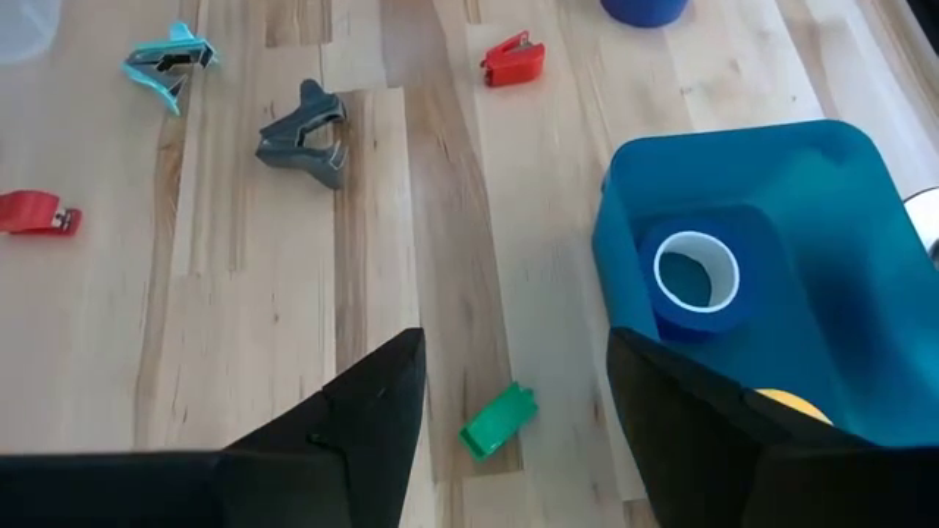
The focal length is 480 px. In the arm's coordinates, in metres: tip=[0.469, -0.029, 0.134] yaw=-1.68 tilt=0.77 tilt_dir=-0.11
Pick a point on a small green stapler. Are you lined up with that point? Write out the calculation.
Small green stapler: pixel (499, 420)
Where the gripper would land if lowered straight down: (503, 409)
Offset right in the image ≈ -0.002 m
Offset up in the image ≈ -0.004 m
Image right, in the arm's axes = (cos(yaw), sin(yaw)) = (cos(-1.68), sin(-1.68)) = (-0.109, -0.994)
Image up, in the arm's axes = (-sin(yaw), cos(yaw)) = (0.994, -0.109)
Move = offset right * image right + offset up * image up = -0.002 * (-0.109, -0.994) + (-0.004) * (0.994, -0.109) = (-0.004, 0.002) m
Target = tip + move = (0.469, -0.029) + (-0.004, 0.002) = (0.465, -0.027) m
Length of the move = sqrt((-0.004)^2 + 0.002^2) = 0.004 m
Lined up (within 0.02 m)? 0.004 < 0.02, so yes
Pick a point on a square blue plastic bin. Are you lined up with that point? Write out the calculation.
Square blue plastic bin: pixel (815, 191)
Where the gripper would land if lowered straight down: (503, 409)
Offset right in the image ≈ 0.164 m
Offset up in the image ≈ 0.108 m
Image right, in the arm's axes = (cos(yaw), sin(yaw)) = (cos(-1.68), sin(-1.68)) = (-0.109, -0.994)
Image up, in the arm's axes = (-sin(yaw), cos(yaw)) = (0.994, -0.109)
Move = offset right * image right + offset up * image up = 0.164 * (-0.109, -0.994) + 0.108 * (0.994, -0.109) = (0.089, -0.175) m
Target = tip + move = (0.469, -0.029) + (0.089, -0.175) = (0.558, -0.204) m
Length of the move = sqrt(0.089^2 + (-0.175)^2) = 0.196 m
Lined up (within 0.02 m)? 0.196 >= 0.02, so no
